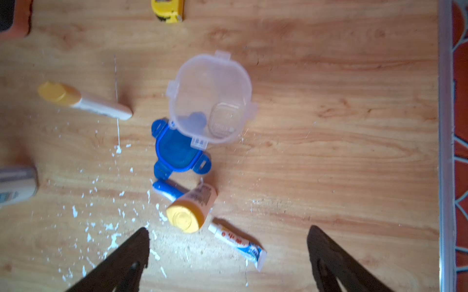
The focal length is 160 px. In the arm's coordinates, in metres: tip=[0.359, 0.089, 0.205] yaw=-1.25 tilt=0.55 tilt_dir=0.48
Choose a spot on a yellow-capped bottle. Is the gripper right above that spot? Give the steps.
Yellow-capped bottle: pixel (187, 212)
Spot straight below the gripper: (240, 183)
Error right in the picture ≈ -0.052 m
Error up in the picture ≈ -0.012 m
Picture right, in the arm's axes = (cos(yaw), sin(yaw)) = (cos(-1.25), sin(-1.25)) = (0.315, -0.949)
Picture up, in the arm's axes = (-sin(yaw), cos(yaw)) = (0.949, 0.315)
Move = error right · picture right + error up · picture up = -0.052 · (0.315, -0.949) + (-0.012) · (0.949, 0.315) = (-0.028, 0.046) m
Target = tip + move = (0.359, 0.089) + (-0.028, 0.046) = (0.331, 0.135) m
Length of the move = √((-0.028)² + 0.046²) = 0.054 m
Lined up (within 0.02 m)? 0.054 ≥ 0.02, so no
